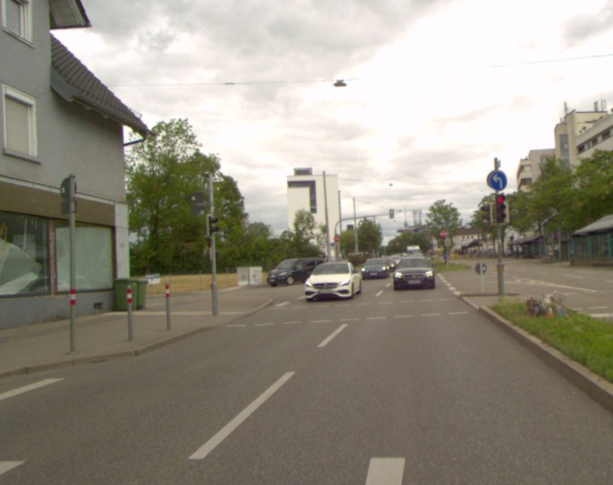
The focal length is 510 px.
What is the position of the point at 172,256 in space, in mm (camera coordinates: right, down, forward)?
(-12741, 1566, 55506)

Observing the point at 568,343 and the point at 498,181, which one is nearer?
the point at 568,343

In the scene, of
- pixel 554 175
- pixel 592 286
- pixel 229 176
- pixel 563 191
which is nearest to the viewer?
pixel 592 286

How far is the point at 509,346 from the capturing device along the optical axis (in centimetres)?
839

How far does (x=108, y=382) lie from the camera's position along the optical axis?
8.18 m

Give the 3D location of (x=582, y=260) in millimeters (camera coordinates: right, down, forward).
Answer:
(25138, 1622, 42403)

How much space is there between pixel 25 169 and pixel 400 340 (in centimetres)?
1061

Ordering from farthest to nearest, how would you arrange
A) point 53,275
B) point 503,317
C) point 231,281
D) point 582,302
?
point 231,281 → point 53,275 → point 582,302 → point 503,317

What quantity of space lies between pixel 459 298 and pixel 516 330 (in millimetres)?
8857

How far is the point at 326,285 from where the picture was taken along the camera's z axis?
1884 centimetres

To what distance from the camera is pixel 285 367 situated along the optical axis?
8.13m

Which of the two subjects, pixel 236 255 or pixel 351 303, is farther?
pixel 236 255

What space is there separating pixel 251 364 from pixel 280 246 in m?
50.8

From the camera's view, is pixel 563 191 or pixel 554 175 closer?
pixel 563 191

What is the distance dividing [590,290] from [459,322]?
9.95 metres

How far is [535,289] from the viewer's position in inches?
797

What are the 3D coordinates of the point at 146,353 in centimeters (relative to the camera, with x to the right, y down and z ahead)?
(-277, 205, 1009)

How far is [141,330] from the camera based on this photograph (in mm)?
13502

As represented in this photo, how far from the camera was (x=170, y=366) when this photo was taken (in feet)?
30.2

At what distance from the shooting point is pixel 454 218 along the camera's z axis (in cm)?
5463

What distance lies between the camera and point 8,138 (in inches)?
563

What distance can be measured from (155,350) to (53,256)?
6598mm

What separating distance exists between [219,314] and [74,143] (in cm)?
644
